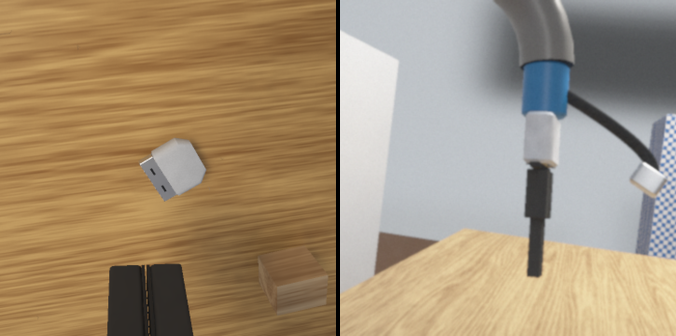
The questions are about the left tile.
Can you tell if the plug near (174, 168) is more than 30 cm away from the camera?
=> nope
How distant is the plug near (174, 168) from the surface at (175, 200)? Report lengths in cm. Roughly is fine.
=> That's roughly 3 cm.
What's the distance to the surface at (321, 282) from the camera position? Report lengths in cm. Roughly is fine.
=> About 25 cm.
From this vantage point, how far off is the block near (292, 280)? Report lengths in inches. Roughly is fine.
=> 10 in.
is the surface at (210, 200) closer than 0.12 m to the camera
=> nope
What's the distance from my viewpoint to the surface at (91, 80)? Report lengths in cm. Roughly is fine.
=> Close to 19 cm.
